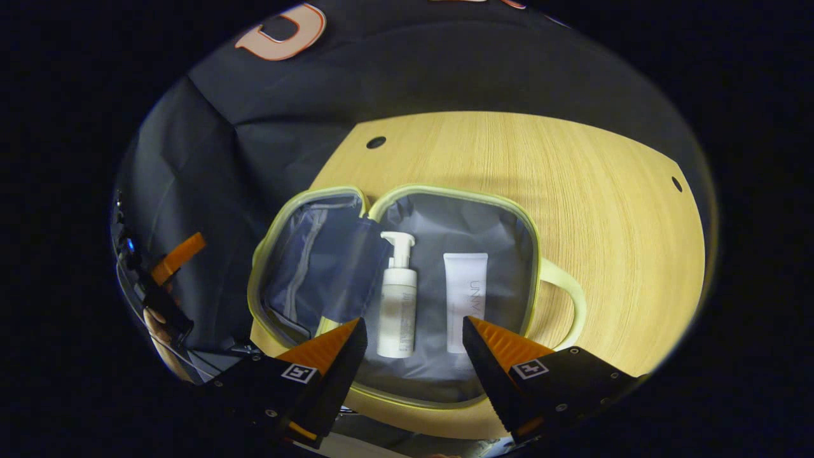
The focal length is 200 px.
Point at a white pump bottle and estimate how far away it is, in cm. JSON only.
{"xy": [398, 305], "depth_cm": 22.7}
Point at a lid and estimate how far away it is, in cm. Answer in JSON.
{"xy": [318, 261], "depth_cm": 30.4}
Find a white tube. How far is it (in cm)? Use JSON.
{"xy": [463, 299], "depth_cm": 22.4}
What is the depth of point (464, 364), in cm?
18.0
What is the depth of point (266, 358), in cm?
6.7
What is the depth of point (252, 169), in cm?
64.1
